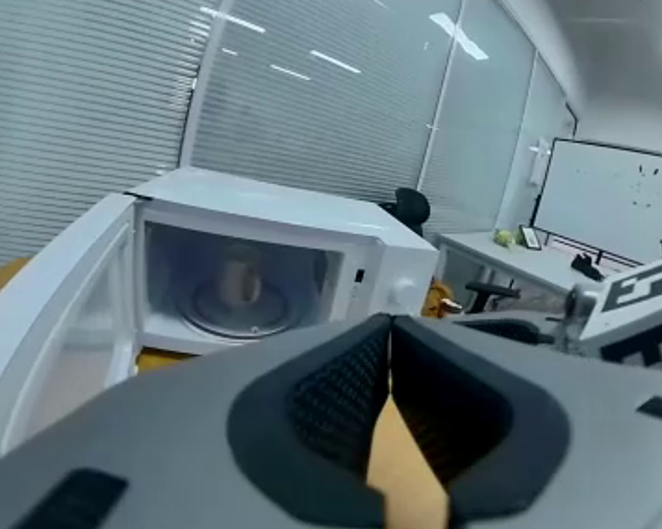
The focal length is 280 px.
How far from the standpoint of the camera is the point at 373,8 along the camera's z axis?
32.08 inches

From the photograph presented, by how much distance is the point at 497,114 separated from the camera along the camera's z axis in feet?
4.927

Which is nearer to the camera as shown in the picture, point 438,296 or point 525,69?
point 438,296

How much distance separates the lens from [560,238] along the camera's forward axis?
2.027m

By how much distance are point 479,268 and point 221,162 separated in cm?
192.6

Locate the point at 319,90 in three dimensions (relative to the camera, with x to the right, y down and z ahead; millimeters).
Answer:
(-62, -635, 906)

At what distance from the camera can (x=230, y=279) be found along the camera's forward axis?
0.491 metres

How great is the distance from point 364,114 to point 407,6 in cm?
57.1

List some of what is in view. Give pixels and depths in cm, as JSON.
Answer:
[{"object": "cup", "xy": [232, 288], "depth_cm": 49.6}]

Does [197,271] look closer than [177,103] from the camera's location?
Yes

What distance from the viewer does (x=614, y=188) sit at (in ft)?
5.129

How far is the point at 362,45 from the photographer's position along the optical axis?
2.899ft

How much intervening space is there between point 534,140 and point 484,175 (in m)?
0.958

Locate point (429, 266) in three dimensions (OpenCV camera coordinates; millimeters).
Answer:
(149, 7, 419)

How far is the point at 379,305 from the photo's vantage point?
0.432 m

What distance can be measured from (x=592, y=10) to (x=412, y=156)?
118.95 inches

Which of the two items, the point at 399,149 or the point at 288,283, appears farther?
the point at 399,149

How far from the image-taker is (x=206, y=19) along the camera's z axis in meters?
0.630
